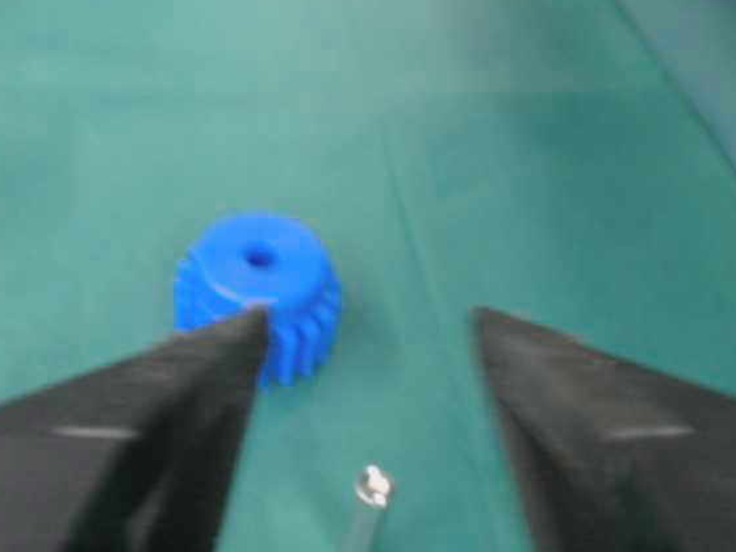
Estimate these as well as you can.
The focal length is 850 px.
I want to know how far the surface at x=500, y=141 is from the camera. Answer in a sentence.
Looking through the camera, the surface at x=500, y=141 is about 18.8 in away.
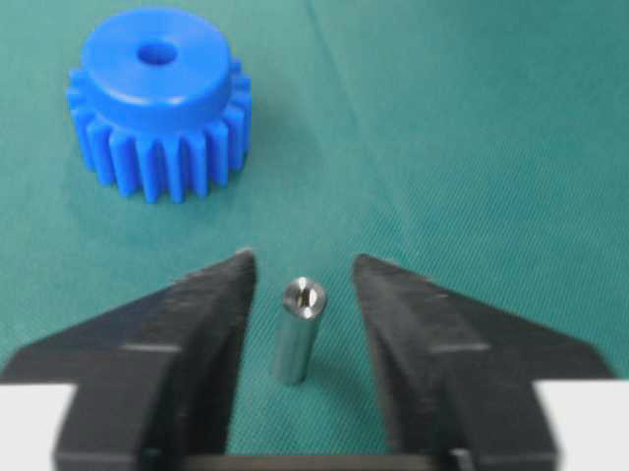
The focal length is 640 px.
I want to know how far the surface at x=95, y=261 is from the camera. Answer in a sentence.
Looking through the camera, the surface at x=95, y=261 is about 8.6 in away.
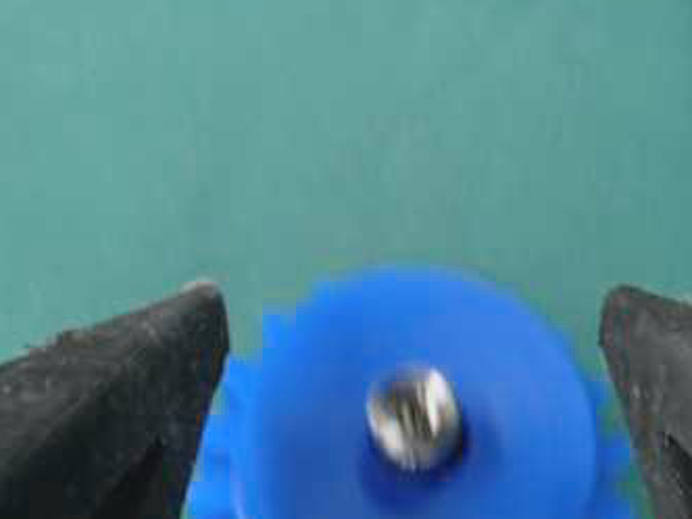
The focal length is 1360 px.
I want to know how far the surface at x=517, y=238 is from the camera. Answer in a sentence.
Looking through the camera, the surface at x=517, y=238 is about 9.7 in away.
